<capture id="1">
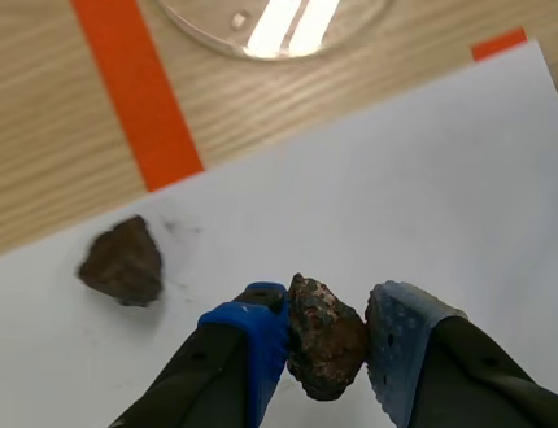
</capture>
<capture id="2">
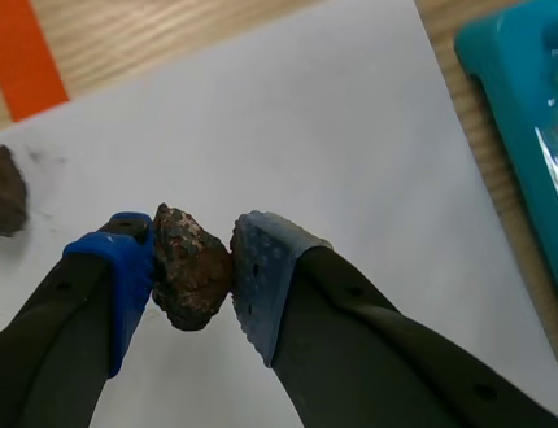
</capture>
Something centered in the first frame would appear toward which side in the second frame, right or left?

Left

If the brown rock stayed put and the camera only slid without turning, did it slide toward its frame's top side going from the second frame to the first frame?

Yes

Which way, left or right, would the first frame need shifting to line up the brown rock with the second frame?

Left

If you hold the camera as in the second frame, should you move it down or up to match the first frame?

Up

